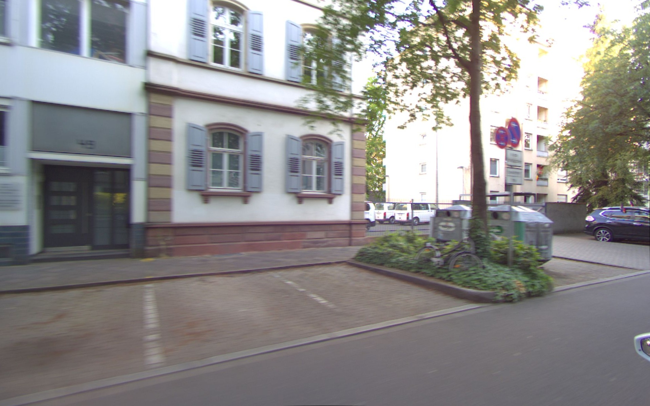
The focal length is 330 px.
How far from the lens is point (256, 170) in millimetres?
10377

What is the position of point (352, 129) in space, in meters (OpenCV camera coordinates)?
(0.76, -2.18, 9.87)

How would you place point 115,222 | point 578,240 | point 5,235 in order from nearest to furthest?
point 5,235, point 115,222, point 578,240

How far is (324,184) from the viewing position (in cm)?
1183

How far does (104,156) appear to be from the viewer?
8.51 m

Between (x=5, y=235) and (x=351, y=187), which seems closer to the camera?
(x=5, y=235)

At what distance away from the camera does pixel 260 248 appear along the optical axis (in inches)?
410

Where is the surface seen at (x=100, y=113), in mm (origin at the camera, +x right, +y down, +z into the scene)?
(-5787, -2249, 8478)

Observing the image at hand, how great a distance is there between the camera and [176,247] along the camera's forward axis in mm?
9293

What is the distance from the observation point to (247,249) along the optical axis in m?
10.3

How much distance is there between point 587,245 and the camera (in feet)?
44.5

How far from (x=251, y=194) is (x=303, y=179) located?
7.69ft

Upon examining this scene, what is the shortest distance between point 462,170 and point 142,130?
2576cm

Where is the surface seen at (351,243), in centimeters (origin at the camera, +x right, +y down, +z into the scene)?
(87, 132, 1212)

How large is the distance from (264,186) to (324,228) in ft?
8.42

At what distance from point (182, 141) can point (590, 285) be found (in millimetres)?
10347

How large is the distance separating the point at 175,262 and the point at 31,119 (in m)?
4.59

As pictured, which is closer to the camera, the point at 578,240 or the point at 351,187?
the point at 351,187

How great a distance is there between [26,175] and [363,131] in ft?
32.2

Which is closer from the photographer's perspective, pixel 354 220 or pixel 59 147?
pixel 59 147

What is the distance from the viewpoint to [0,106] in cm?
759

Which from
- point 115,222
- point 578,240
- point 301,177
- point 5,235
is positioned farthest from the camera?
point 578,240

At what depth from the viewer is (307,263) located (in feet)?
28.7
